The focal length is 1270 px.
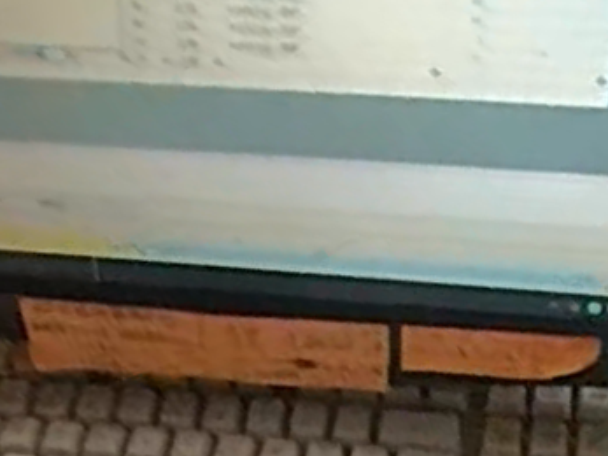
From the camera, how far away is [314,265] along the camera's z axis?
19.42 inches

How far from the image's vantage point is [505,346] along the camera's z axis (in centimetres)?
48.2

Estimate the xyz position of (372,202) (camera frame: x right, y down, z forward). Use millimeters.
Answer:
(26, -9, 476)

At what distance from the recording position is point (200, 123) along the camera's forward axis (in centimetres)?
47.6

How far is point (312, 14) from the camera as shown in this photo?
0.46m

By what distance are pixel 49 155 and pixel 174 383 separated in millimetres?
114

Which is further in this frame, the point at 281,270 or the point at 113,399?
the point at 113,399

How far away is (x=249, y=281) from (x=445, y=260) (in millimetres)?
79

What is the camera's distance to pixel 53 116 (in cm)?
48.7

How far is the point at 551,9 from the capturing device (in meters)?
0.44

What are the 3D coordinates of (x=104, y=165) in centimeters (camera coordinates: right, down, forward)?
(-7.6, -2.3, 48.9)

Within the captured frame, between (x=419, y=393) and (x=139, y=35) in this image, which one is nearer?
(x=139, y=35)

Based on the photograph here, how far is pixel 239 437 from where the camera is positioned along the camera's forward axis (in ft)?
1.73

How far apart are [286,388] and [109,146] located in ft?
0.41

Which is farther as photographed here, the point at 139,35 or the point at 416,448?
the point at 416,448

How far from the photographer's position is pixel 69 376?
1.816 feet

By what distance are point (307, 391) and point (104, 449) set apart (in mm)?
88

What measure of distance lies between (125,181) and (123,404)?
0.11 meters

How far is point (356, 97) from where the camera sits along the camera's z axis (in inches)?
18.17

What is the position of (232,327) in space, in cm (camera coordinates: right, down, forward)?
(-2.8, 3.9, 50.2)

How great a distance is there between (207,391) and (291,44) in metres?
0.16
